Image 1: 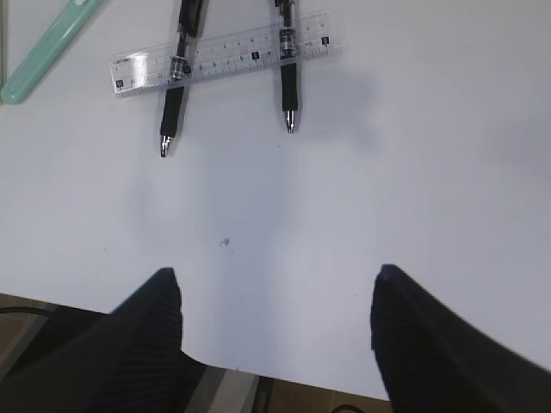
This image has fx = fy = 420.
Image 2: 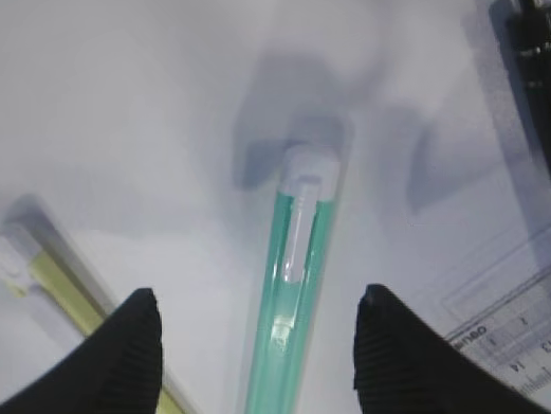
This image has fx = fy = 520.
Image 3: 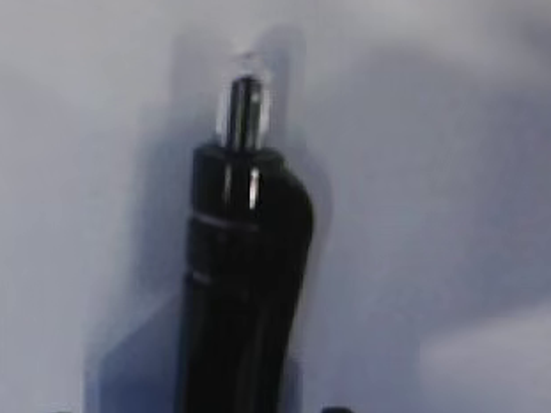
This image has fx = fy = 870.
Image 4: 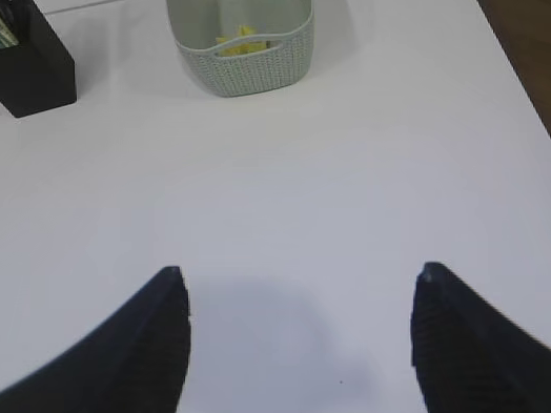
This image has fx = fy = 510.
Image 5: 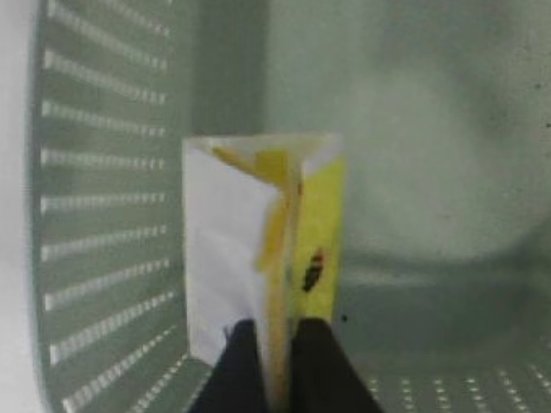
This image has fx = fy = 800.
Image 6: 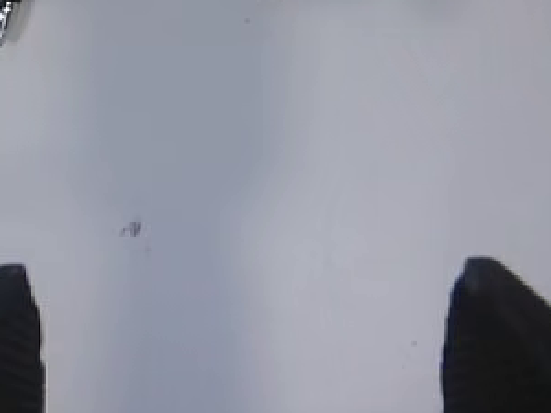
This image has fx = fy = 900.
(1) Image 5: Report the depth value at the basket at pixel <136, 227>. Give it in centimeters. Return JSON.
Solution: {"value_cm": 24.0}
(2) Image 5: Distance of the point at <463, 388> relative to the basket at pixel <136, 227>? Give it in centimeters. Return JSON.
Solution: {"value_cm": 10.9}
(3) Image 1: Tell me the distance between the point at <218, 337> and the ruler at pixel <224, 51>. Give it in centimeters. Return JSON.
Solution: {"value_cm": 21.5}
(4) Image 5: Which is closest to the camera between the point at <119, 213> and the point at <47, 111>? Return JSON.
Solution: {"value": "point at <47, 111>"}
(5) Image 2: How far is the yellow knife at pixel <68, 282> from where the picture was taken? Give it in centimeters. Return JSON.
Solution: {"value_cm": 16.4}
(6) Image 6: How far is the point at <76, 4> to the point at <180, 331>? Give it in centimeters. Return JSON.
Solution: {"value_cm": 12.0}
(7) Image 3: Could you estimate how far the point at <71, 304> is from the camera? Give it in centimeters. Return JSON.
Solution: {"value_cm": 11.9}
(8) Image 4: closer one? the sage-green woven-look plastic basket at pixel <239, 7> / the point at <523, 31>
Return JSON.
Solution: {"value": "sage-green woven-look plastic basket at pixel <239, 7>"}
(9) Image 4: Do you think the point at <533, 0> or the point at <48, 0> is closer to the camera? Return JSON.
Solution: {"value": "point at <48, 0>"}
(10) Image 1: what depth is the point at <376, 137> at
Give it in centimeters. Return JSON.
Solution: {"value_cm": 30.8}
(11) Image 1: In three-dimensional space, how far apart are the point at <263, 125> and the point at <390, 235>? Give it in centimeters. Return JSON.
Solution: {"value_cm": 12.5}
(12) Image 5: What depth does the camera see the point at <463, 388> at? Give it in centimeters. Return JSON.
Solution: {"value_cm": 24.0}
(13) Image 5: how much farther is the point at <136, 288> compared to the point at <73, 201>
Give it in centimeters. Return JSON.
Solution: {"value_cm": 3.1}
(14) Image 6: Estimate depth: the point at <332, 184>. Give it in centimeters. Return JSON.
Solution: {"value_cm": 31.2}
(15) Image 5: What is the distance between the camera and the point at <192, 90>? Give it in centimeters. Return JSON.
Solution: {"value_cm": 26.4}
